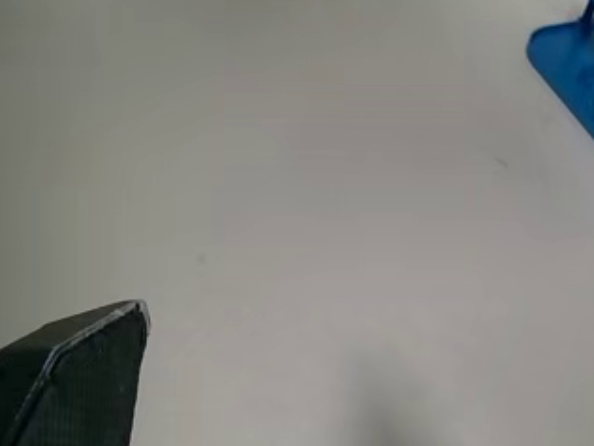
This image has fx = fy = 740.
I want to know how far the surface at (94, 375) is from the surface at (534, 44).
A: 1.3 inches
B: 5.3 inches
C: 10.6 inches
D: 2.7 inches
C
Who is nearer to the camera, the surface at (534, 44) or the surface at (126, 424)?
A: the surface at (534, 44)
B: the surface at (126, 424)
B
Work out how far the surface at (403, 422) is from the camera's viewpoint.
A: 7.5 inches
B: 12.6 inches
A
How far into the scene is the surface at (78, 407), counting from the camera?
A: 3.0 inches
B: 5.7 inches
A
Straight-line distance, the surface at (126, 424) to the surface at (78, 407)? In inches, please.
0.7 inches.
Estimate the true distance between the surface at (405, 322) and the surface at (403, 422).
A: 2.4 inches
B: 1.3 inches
B
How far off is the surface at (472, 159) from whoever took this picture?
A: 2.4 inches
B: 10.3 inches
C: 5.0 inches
B
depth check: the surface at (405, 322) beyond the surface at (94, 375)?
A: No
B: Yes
B
